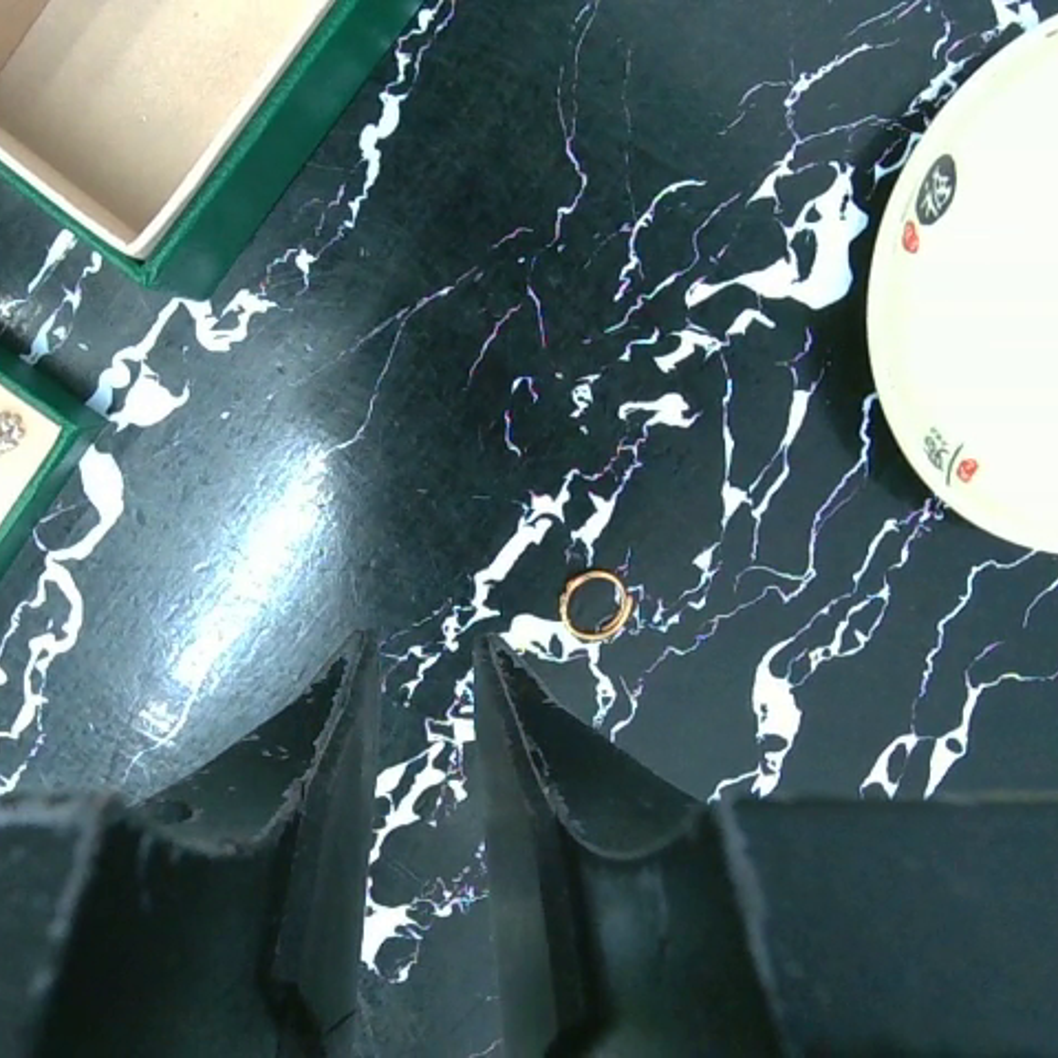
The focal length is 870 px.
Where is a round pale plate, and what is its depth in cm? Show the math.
Pixel: (1001, 276)
Opposite edges: (999, 54), (999, 534)
Size in pixels = 534 − 54 = 480 px
True size ≈ 13.0 cm
Depth = focal length × true size / size in pixels = 870 × 13.0 / 480 = 23.6 cm
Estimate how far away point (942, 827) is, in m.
0.03
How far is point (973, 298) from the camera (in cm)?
24.8
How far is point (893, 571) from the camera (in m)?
0.27
